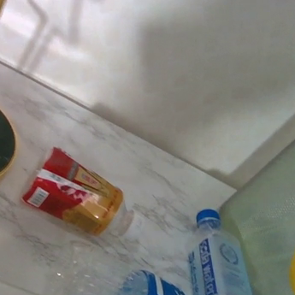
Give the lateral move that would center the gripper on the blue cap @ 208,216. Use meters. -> right 0.117
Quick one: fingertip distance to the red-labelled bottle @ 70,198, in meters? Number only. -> 0.237
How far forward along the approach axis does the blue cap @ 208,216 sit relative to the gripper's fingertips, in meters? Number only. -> 0.293
